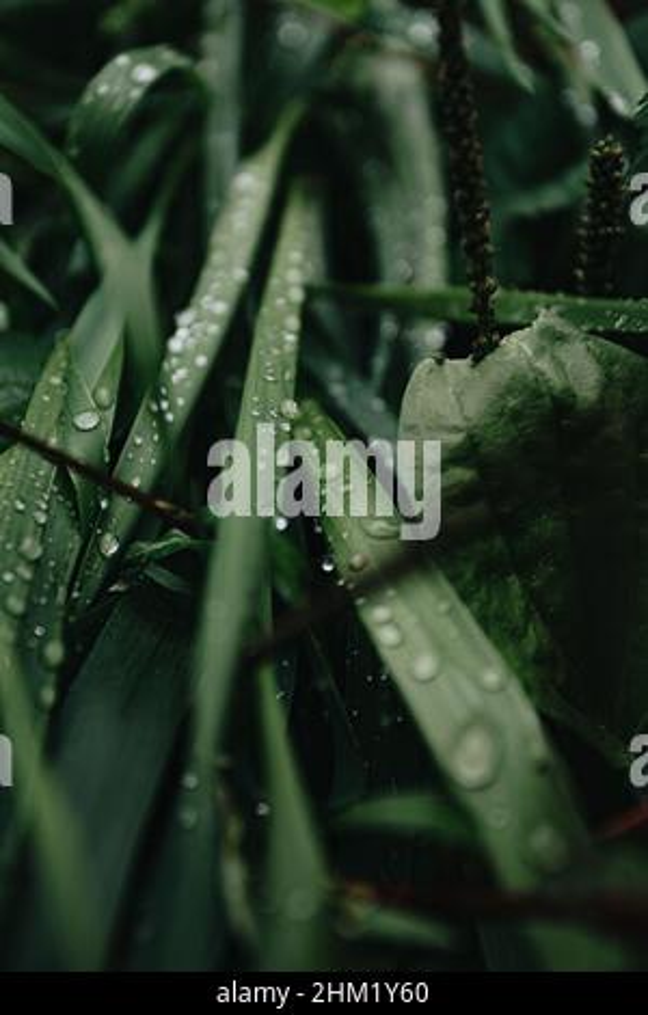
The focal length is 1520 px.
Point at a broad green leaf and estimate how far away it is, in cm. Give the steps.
Pixel: (465, 707)
Opposite edges: (305, 409), (612, 966)
Size in pixels = √((612 − 305)² + (966 − 409)²) = 636 px
True size ≈ 4.7 cm
Distance = focal length × true size / size in pixels = 1520 × 4.7 / 636 = 11.2 cm
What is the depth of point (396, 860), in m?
0.124
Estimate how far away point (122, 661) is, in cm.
12.7
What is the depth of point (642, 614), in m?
0.132
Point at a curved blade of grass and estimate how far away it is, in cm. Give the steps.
Pixel: (238, 564)
Opposite edges: (186, 966), (297, 188)
Size in pixels = √((297 − 186)² + (966 − 188)²) = 786 px
True size ≈ 6.0 cm
Distance = focal length × true size / size in pixels = 1520 × 6.0 / 786 = 11.6 cm
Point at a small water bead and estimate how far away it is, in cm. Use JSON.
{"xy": [476, 756], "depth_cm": 11.0}
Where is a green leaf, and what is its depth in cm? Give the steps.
Pixel: (191, 353)
Opposite edges: (83, 603), (290, 115)
Size in pixels = √((290 − 83)² + (603 − 115)²) = 530 px
True size ≈ 5.2 cm
Distance = focal length × true size / size in pixels = 1520 × 5.2 / 530 = 14.9 cm
